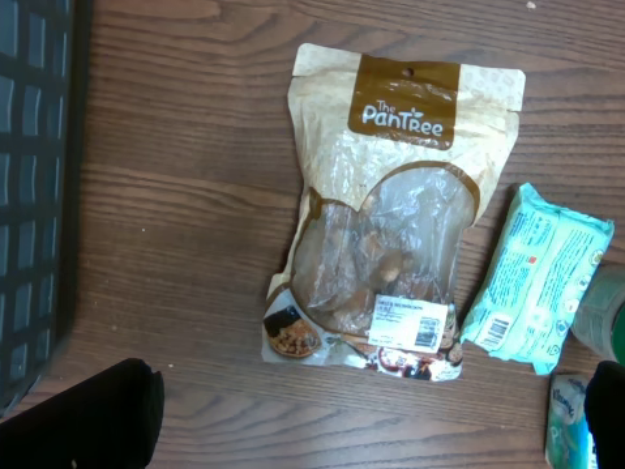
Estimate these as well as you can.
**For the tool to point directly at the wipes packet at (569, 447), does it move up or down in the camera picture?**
Down.

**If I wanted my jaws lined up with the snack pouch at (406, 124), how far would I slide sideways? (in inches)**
Right 1.2 inches.

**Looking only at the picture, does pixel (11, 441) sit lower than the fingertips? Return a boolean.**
True.

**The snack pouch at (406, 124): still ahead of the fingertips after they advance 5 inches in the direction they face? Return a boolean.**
True

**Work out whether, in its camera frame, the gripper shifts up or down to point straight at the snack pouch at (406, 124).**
Up.

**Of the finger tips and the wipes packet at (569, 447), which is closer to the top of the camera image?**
The finger tips.

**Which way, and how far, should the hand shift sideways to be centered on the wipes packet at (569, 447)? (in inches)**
Right 5.9 inches.

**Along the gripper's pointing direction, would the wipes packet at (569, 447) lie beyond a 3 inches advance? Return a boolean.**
True

